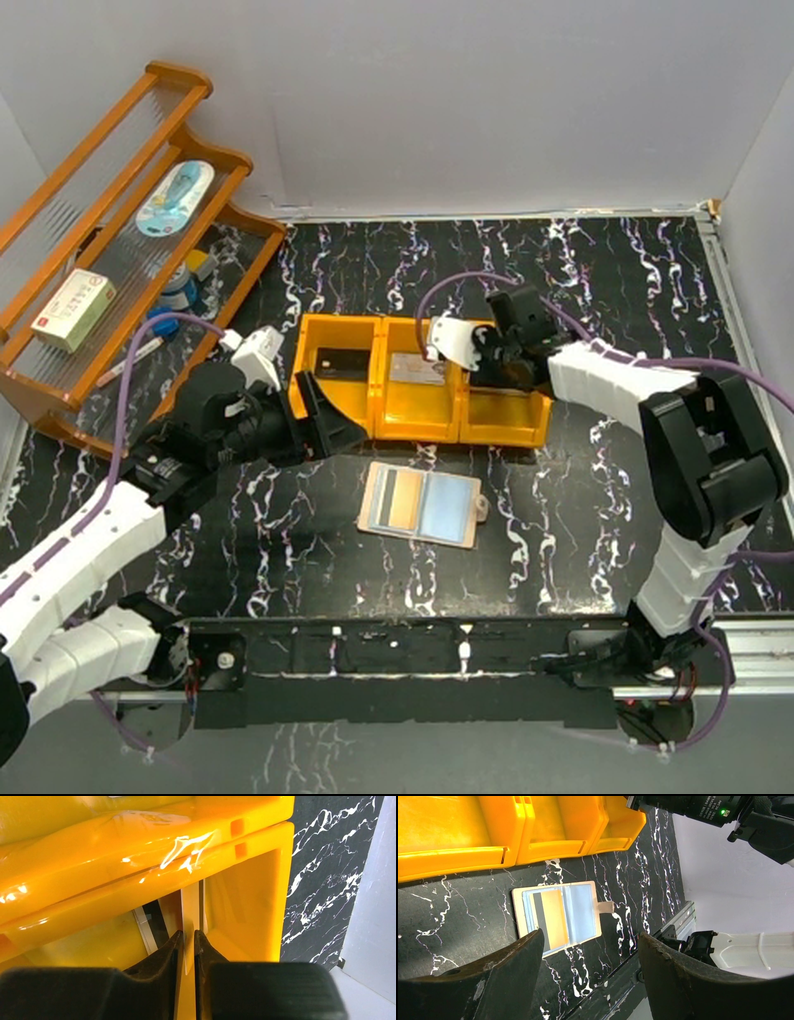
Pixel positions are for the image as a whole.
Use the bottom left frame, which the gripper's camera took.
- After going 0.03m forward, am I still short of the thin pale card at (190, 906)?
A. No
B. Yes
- A.
